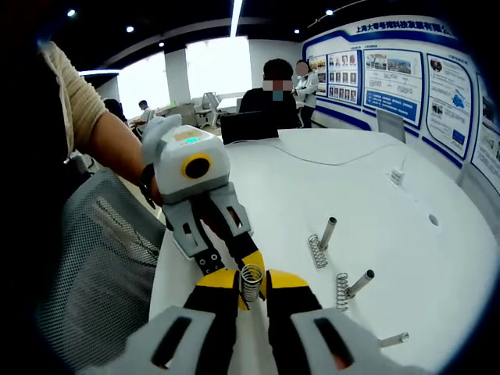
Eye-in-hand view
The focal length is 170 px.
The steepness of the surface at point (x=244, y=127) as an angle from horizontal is 82°.
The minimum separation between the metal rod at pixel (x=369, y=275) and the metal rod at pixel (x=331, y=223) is 0.074 m.
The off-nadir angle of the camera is 55°.
